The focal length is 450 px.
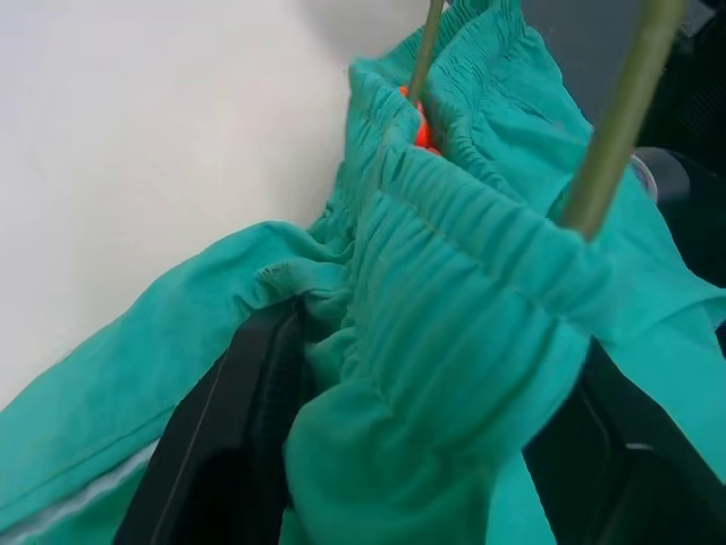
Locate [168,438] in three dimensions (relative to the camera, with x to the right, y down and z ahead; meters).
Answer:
(-0.027, 0.023, 0.061)

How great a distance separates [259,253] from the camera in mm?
113

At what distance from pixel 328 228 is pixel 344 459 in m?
0.076

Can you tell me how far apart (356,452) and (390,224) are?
0.034 metres

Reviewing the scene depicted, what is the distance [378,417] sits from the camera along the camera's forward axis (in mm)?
62

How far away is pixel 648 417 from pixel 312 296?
5.9cm

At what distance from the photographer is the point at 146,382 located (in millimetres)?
93

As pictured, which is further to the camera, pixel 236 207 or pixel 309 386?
pixel 236 207

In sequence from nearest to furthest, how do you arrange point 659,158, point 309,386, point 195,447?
point 195,447 → point 309,386 → point 659,158

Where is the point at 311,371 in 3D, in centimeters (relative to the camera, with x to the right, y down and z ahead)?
(-1.0, 1.8, 8.1)

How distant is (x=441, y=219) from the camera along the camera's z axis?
62 millimetres

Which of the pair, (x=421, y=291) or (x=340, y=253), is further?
(x=340, y=253)

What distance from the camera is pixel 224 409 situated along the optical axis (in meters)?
0.061

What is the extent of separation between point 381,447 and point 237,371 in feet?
0.078

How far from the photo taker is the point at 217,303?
103mm

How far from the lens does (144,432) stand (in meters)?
0.086

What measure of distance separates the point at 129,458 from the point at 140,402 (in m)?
0.011

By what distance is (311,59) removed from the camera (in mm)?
228

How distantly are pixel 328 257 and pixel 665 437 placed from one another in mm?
73

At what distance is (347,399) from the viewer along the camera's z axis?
6.5 cm

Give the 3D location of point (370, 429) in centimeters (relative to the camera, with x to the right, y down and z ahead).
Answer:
(0.1, 2.1, 6.1)

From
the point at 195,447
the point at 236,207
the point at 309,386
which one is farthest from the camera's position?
the point at 236,207

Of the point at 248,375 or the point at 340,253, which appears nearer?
the point at 248,375
